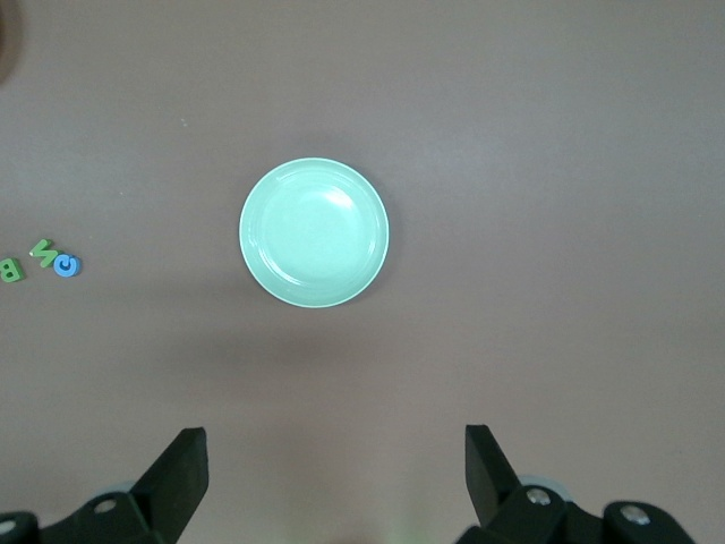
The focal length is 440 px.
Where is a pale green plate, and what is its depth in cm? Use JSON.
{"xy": [313, 223], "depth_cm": 60.3}
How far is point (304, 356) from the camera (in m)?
0.631
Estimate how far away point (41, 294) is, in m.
0.619
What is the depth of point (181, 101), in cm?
58.3
